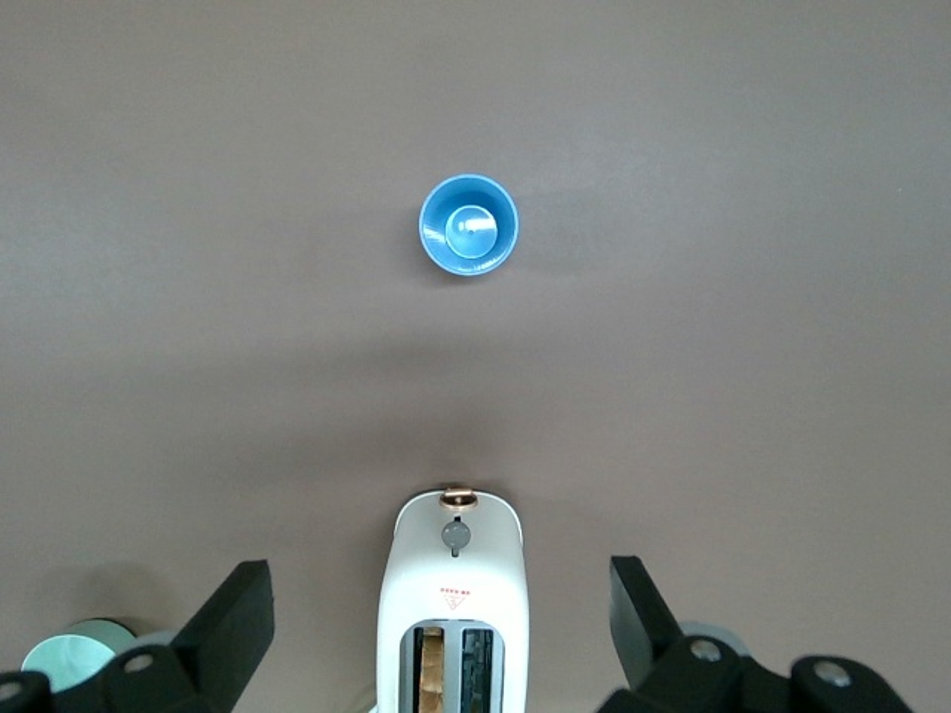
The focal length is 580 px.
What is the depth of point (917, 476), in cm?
62.0
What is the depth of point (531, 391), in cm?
61.0
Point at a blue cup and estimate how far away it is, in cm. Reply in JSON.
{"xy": [467, 216], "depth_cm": 56.6}
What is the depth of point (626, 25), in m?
0.545
